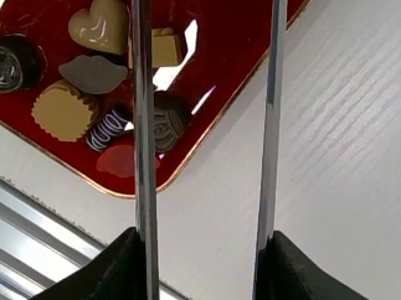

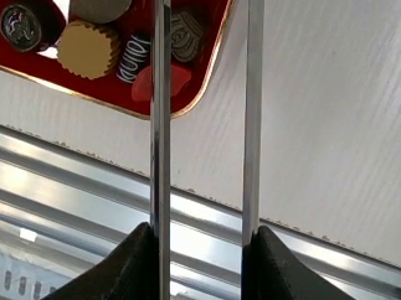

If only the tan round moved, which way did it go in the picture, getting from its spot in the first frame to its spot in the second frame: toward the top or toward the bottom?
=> toward the top
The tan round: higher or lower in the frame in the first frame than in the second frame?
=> lower
